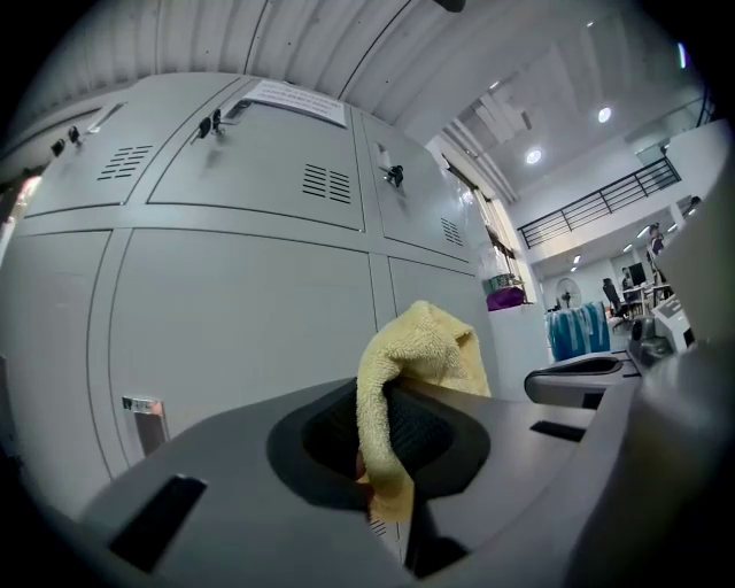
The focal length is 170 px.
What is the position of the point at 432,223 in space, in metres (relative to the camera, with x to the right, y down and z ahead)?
(0.127, -0.143, 0.327)

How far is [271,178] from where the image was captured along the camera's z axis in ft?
0.55

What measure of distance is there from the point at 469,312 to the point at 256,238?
358 millimetres

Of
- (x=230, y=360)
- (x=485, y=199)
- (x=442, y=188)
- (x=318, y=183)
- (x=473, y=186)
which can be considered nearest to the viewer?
(x=230, y=360)

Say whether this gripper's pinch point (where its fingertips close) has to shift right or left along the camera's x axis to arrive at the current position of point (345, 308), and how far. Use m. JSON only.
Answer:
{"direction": "left", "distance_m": 0.034}

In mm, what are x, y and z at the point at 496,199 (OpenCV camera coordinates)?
(4235, -3169, 4625)

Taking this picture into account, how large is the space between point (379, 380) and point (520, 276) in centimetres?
581.7

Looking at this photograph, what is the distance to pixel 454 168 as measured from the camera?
363.7 centimetres

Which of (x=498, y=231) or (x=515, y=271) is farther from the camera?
(x=498, y=231)

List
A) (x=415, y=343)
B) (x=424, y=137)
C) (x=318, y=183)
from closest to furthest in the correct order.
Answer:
(x=415, y=343)
(x=318, y=183)
(x=424, y=137)

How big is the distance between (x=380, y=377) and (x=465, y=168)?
217.94 inches

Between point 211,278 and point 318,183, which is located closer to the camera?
point 211,278

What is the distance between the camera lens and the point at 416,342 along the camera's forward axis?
0.281ft

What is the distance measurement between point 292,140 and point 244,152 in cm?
8.0

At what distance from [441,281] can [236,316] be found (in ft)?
0.94

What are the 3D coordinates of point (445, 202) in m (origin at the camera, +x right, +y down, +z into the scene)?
(0.196, -0.238, 0.403)

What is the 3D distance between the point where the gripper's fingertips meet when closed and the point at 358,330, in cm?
7.3

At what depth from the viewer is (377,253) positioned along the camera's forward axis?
8.77 inches

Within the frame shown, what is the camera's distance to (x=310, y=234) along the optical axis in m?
0.18

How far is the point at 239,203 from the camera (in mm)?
143

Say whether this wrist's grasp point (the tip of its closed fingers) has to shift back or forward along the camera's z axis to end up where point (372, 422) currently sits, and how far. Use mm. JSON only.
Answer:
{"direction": "back", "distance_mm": 25}

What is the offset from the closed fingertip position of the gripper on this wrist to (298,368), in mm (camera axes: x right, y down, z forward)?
(-70, 11, 28)

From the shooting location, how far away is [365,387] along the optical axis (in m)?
0.08

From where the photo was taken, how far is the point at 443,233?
0.34 metres

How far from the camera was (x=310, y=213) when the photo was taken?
0.19 metres

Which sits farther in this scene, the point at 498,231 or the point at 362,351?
the point at 498,231

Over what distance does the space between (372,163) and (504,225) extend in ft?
20.43
